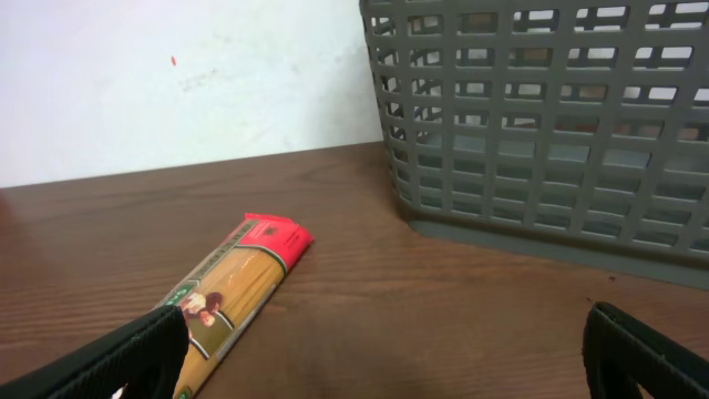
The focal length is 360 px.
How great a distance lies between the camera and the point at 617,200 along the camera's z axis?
0.279 meters

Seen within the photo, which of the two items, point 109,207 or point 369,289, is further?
point 109,207

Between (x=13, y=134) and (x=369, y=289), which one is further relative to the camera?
(x=13, y=134)

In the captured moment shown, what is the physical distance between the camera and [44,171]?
0.609 metres

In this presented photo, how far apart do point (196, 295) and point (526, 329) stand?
0.875ft

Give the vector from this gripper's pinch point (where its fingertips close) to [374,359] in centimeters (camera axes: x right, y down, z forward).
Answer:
(1.5, 8.7, 17.6)

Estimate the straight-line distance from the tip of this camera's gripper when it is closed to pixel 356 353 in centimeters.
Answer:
20.0

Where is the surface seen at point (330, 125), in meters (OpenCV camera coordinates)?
(-0.045, -0.126, 0.611)

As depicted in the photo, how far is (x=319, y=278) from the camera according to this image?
35.0 centimetres

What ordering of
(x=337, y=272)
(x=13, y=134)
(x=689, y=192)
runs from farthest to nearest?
(x=13, y=134), (x=337, y=272), (x=689, y=192)

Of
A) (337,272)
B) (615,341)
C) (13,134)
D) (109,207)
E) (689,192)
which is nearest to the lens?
(615,341)

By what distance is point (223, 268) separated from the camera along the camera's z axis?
325 mm

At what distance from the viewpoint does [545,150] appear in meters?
0.280

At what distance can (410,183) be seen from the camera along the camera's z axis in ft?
1.198

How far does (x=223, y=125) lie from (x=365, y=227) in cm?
33.3

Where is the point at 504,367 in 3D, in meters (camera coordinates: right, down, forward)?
(0.106, 0.120, 0.256)

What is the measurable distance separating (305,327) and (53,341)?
225mm

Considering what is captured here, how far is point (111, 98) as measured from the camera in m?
0.557

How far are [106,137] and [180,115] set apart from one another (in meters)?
0.131

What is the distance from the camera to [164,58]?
21.06 inches

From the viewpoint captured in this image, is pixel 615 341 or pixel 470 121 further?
pixel 470 121

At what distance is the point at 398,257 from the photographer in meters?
0.366

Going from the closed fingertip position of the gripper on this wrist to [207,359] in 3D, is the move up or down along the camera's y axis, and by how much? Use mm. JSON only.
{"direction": "down", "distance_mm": 83}

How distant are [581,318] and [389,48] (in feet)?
0.864

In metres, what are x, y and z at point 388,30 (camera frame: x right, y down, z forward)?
(0.025, -0.138, 0.292)

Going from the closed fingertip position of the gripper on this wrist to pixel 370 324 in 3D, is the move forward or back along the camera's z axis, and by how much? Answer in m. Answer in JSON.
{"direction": "forward", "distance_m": 0.204}

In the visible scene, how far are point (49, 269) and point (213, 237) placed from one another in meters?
0.183
